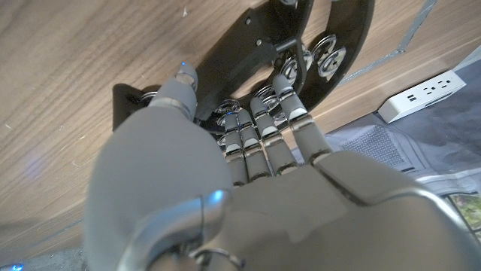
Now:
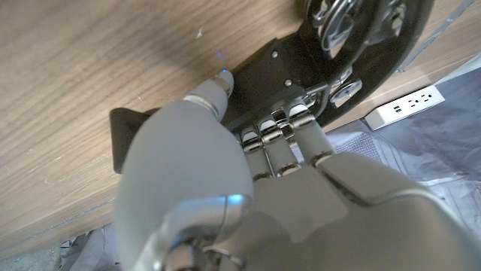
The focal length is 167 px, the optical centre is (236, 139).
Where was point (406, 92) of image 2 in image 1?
[420, 79]
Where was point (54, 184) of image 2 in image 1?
[80, 167]
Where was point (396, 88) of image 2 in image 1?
[405, 73]
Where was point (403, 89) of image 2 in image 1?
[416, 76]
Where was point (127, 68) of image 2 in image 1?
[130, 46]
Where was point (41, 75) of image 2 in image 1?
[68, 52]
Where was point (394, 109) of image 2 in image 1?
[408, 98]
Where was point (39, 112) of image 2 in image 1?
[67, 87]
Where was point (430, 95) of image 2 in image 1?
[448, 81]
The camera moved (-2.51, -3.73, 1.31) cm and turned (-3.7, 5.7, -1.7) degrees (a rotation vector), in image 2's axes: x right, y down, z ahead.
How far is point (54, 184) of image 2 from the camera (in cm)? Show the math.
Match in image 1: (80, 167)
Lens distortion: small
Corrected for the turn = (80, 167) rotated by (3.7, -5.7, 1.7) degrees = (46, 153)
Parallax in y = 153 - 184 = -31 px
Pixels from centre = 153 - 139 = 14 px
Depth = (focal length × move down - pixels from centre × move ahead) / parallax = (167 × (-3.73) - 14 × 1.31) / (-31) = (-622.91 - 18.34) / (-31) = -641.25 / (-31) = 20.7 cm
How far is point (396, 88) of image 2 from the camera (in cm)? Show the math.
Match in image 1: (405, 73)
Lens distortion: small, but non-square pixels can throw off triangulation
Estimated depth ≈ 35.3 cm
